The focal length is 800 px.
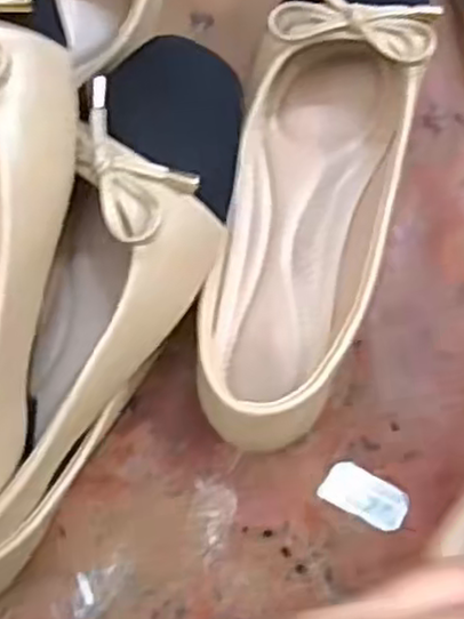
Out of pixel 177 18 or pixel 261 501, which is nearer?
pixel 261 501

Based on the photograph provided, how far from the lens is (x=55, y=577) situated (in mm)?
383

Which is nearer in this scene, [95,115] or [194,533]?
[95,115]

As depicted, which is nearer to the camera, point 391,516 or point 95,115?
point 95,115

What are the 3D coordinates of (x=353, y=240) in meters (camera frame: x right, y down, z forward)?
(0.057, -0.032, 0.370)

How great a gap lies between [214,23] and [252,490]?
0.237 metres

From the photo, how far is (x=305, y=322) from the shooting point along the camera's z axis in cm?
36.6

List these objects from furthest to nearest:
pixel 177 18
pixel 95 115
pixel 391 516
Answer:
pixel 177 18 > pixel 391 516 > pixel 95 115

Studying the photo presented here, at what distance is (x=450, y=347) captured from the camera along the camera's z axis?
37.1cm

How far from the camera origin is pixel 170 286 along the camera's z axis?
1.065 feet

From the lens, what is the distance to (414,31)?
349mm

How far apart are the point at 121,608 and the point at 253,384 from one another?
0.125 metres

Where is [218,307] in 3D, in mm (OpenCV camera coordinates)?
(-6, 0, 371)

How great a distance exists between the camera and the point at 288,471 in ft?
1.221

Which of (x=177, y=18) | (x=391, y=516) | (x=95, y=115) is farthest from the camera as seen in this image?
(x=177, y=18)

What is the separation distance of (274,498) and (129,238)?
145mm

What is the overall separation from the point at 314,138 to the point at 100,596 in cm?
24.1

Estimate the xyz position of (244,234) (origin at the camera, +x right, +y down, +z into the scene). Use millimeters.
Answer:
(6, -35, 380)

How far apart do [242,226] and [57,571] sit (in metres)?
0.187

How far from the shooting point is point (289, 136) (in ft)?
1.270

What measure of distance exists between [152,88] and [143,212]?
0.170ft

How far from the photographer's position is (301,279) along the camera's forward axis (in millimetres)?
371

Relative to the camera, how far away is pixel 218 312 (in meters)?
0.371
